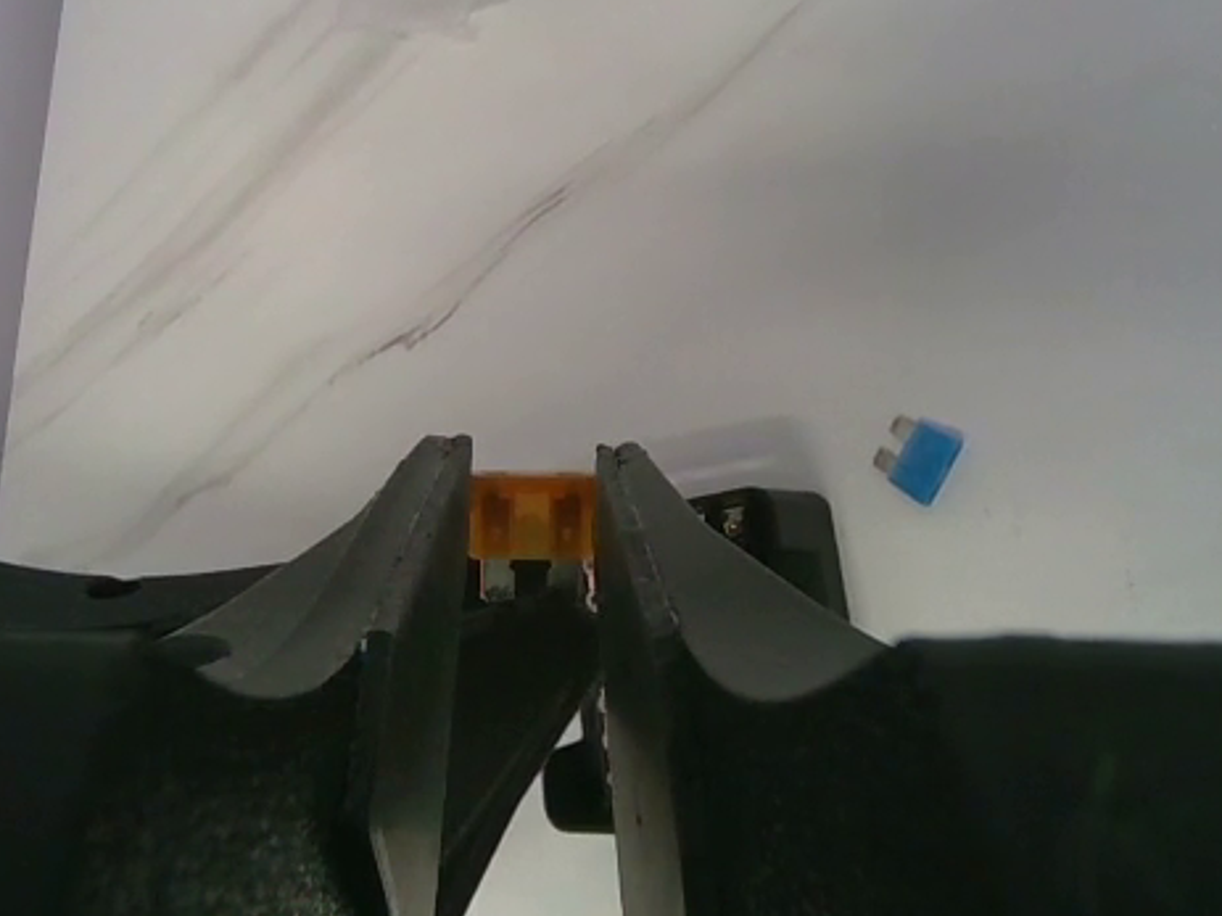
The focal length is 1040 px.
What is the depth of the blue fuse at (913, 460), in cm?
27.8
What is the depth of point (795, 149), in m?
0.308
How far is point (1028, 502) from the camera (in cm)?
25.3
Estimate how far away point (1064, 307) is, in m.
0.253
